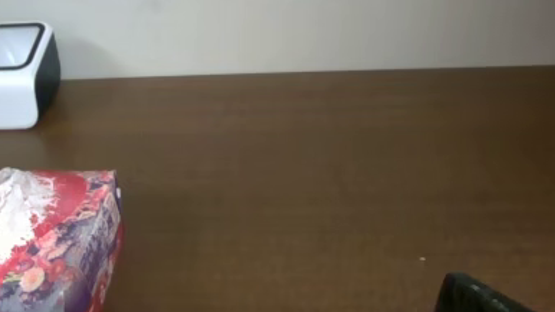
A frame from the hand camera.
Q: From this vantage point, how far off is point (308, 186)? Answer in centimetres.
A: Looks like 41.7 centimeters.
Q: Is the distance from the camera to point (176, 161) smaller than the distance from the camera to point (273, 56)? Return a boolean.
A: True
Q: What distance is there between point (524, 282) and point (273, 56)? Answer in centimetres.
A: Roughly 38.9 centimeters in a straight line.
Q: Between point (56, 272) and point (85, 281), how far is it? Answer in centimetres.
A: Approximately 1.8 centimeters.
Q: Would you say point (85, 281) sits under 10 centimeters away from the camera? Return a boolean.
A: False
